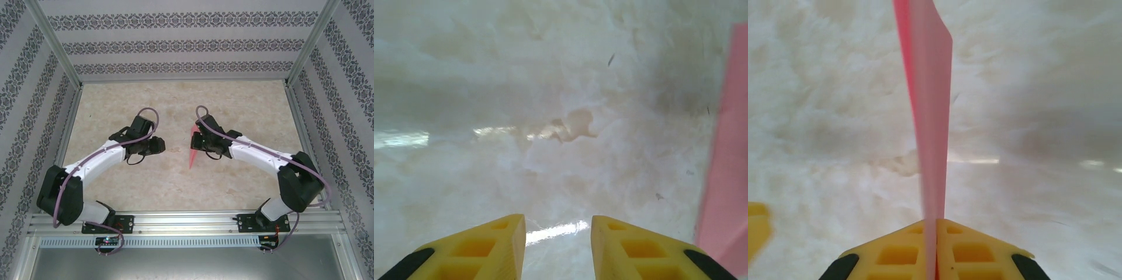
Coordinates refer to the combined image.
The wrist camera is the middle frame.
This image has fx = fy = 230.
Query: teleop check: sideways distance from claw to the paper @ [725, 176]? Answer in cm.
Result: 21.7 cm to the right
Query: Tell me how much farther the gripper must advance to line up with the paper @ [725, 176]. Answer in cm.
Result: 17.9 cm
